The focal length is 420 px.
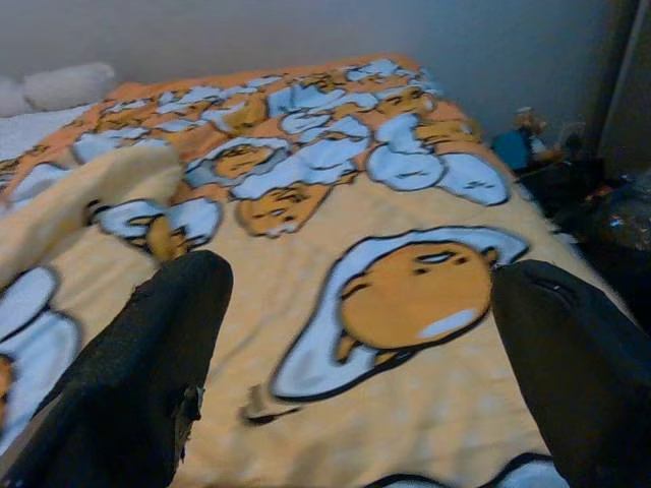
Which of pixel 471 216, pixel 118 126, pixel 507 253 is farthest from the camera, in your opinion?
pixel 118 126

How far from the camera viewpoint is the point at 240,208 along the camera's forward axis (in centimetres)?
51.9

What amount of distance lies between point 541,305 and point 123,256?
1.393 feet

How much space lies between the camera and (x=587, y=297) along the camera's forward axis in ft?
0.245

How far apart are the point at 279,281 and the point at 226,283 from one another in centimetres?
29.2

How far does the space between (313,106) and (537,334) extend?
0.851m

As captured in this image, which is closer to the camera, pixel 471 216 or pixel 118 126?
pixel 471 216

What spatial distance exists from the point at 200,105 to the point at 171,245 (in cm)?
64.7

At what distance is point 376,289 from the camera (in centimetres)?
36.2

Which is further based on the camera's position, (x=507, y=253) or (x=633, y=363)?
(x=507, y=253)

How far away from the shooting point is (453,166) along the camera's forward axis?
53.2cm

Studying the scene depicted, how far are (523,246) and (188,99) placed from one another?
94.4 centimetres

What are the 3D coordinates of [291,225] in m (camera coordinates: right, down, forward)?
(-0.043, -0.025, 0.470)

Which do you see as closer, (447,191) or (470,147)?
(447,191)

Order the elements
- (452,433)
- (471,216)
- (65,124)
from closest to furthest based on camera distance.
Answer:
(452,433)
(471,216)
(65,124)

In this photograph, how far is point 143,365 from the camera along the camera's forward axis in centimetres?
6.1

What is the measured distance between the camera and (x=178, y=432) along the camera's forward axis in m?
0.071

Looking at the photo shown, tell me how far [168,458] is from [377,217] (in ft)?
1.295

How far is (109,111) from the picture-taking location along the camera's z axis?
1.077 m

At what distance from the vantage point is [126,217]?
465 millimetres

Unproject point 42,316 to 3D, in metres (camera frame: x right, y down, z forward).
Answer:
(-0.249, 0.060, 0.358)

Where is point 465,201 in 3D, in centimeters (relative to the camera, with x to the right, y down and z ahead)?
(14.9, -5.0, 45.6)

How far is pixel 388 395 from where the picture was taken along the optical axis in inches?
11.27
